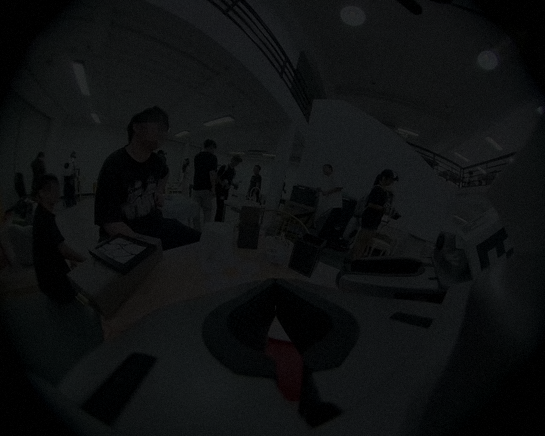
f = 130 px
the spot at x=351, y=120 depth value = 2.5 metres.
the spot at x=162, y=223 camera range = 0.7 metres.
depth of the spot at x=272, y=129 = 2.9 metres.
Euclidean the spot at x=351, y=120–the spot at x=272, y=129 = 2.0 metres.
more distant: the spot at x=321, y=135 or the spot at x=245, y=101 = The spot at x=321, y=135.
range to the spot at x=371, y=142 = 2.4 metres.
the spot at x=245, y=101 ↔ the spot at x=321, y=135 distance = 2.0 metres.
